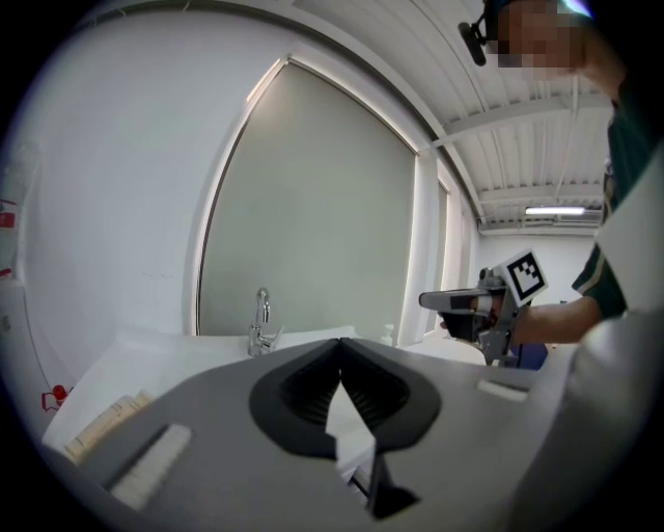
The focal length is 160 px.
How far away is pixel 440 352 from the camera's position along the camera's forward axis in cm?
110.9

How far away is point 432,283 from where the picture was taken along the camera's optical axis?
139.8cm

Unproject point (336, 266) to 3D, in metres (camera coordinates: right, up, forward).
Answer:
(0.016, -0.013, 0.920)

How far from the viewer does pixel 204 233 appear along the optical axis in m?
0.535

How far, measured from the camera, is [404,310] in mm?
1417

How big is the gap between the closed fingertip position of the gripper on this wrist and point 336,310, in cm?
85.4

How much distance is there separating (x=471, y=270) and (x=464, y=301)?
3438mm

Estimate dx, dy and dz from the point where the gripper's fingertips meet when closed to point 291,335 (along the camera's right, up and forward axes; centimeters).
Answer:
(-18.9, -24.6, 50.5)

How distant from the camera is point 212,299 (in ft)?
1.833

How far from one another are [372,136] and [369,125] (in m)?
0.121

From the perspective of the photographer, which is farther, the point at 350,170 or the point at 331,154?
the point at 350,170

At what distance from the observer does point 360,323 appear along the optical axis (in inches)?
41.72

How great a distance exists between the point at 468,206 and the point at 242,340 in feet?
12.143

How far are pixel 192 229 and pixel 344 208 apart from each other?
31.10 inches

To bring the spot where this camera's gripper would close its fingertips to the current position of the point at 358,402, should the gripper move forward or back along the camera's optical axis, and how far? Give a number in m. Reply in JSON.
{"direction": "back", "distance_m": 0.027}

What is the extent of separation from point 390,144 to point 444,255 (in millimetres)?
1710

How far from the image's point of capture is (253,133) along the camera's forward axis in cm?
60.1

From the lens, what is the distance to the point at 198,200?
1.317 ft

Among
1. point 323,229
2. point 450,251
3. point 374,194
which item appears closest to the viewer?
point 323,229

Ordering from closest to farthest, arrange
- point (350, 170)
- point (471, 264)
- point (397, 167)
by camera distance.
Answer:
point (350, 170)
point (397, 167)
point (471, 264)

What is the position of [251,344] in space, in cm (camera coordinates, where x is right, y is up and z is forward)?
(-27.9, -27.3, 46.2)

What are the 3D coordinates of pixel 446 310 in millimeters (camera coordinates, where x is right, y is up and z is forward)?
(168, -69, 199)

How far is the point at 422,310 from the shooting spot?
4.335 feet

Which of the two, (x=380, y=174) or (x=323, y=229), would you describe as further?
(x=380, y=174)

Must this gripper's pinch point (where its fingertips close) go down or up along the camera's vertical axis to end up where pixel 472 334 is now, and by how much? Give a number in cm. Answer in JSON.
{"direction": "down", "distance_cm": 6.2}

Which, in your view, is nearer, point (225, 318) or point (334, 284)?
point (225, 318)

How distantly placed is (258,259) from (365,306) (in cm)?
77.3
